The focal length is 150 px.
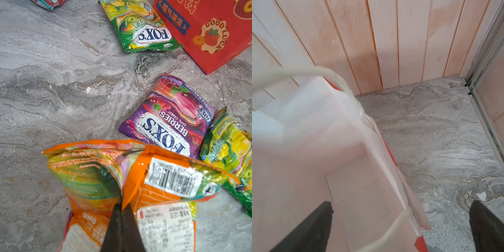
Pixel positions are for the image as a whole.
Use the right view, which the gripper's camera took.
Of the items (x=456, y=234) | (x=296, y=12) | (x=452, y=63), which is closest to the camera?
(x=296, y=12)

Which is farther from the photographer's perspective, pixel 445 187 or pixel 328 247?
pixel 445 187

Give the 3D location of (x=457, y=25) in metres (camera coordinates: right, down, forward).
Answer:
(0.175, -0.209, 0.308)

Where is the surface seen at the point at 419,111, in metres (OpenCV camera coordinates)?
(0.115, -0.038, 0.409)

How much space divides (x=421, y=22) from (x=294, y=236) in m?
0.35

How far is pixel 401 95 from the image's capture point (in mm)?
437

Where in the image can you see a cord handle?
(263, 81)

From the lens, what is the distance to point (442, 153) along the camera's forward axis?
35.7cm

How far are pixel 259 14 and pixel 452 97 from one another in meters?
0.43

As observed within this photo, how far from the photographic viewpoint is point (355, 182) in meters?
0.37

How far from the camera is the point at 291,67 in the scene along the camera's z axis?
361 mm

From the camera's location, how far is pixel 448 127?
378 mm

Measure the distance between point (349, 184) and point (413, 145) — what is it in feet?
0.56

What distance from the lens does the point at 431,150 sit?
1.196 feet

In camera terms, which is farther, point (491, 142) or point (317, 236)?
point (491, 142)

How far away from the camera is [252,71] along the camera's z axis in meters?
0.36

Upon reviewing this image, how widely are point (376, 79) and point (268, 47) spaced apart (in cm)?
22.5

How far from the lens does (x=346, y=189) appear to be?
0.36m
